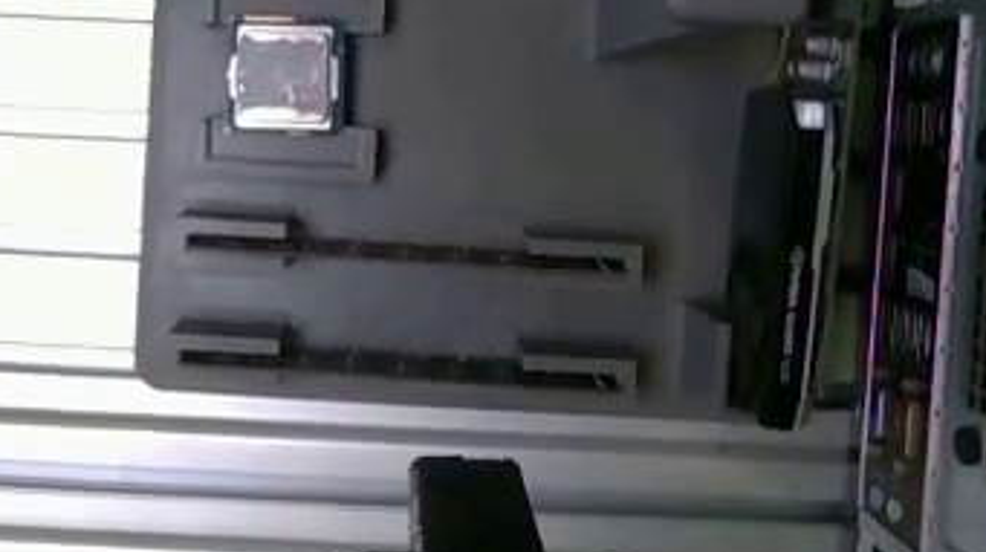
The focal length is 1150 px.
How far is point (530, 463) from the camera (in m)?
0.378
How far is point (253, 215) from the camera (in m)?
0.367
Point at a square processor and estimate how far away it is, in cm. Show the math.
Position in the image: (284, 65)
Opposite edges: (229, 76), (339, 76)
Size in pixels = 339 - 229 = 110 px
True size ≈ 3.4 cm
Distance = focal length * true size / size in pixels = 1150 * 3.4 / 110 = 35.5 cm
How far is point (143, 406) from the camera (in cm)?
37.8
